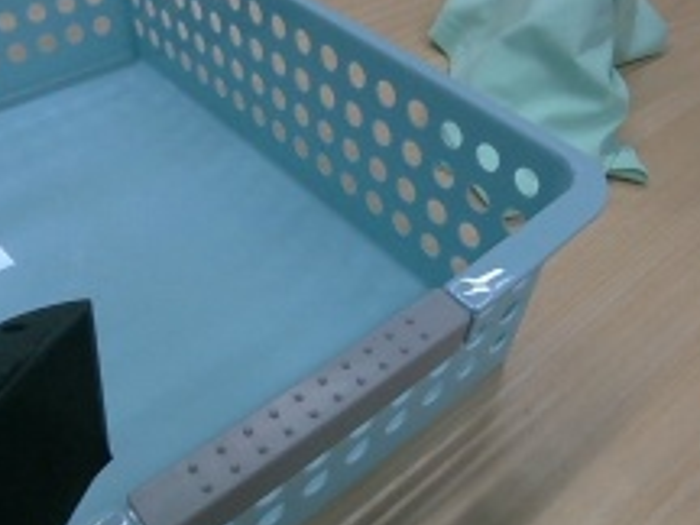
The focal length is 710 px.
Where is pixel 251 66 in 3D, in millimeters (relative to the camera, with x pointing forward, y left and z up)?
(297, 41, 82)

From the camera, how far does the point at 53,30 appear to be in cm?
35.0

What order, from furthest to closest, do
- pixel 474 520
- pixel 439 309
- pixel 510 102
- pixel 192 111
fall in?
1. pixel 192 111
2. pixel 510 102
3. pixel 474 520
4. pixel 439 309

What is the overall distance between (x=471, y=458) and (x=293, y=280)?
0.313 feet

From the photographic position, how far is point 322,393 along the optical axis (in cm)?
13.6

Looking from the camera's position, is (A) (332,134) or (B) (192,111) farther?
(B) (192,111)

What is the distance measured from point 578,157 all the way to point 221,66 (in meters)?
0.182

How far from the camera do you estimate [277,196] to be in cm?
30.3

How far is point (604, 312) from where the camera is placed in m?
0.263

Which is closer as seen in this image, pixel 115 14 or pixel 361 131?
pixel 361 131

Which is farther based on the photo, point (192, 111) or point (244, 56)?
point (192, 111)

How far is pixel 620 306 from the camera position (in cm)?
26.5

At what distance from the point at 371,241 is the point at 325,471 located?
0.115 metres

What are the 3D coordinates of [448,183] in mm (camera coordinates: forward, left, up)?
(232, -32, 26)

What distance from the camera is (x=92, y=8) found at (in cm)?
35.6

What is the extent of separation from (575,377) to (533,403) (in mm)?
20

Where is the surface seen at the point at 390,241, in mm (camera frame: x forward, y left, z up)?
(271, -16, 8)

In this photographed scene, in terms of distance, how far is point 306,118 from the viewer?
280 millimetres

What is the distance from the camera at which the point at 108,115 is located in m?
0.344

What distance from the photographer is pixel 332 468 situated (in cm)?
18.8

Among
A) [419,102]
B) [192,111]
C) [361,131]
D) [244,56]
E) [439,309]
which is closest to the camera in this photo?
[439,309]

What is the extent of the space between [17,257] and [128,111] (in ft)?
0.339

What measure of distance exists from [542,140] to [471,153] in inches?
1.05
